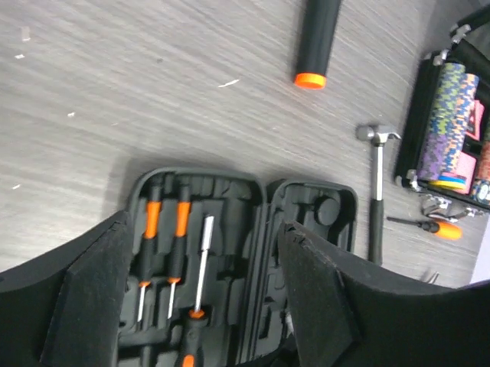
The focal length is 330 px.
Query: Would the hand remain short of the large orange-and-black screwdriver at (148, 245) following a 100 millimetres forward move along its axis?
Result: No
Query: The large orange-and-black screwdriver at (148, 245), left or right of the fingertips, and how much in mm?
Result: Left by 54 millimetres
